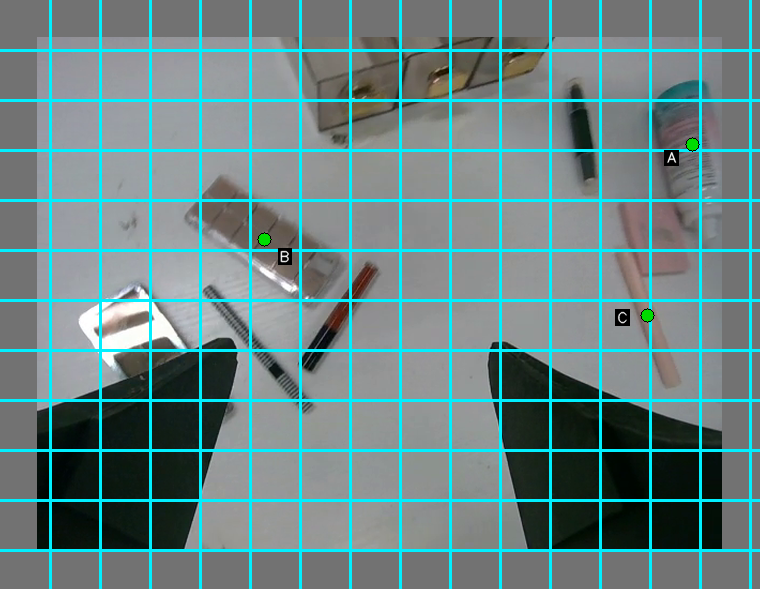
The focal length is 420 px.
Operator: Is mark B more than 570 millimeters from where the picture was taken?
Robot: No
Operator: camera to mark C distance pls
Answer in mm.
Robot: 378 millimeters
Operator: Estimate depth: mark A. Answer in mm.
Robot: 390 millimeters
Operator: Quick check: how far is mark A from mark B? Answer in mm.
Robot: 405 millimeters
